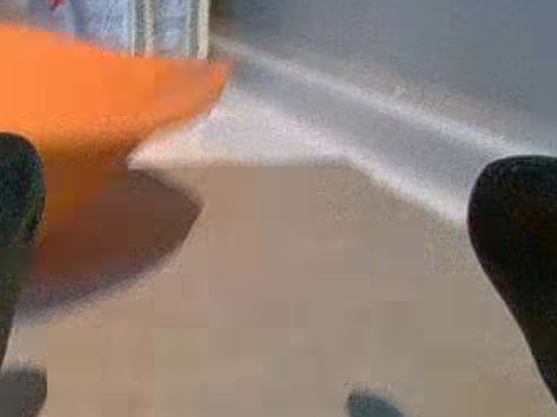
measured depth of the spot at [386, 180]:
329 millimetres
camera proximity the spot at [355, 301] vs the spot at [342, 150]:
The spot at [355, 301]
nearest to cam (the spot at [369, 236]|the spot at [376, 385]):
The spot at [376, 385]
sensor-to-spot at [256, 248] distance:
239 millimetres
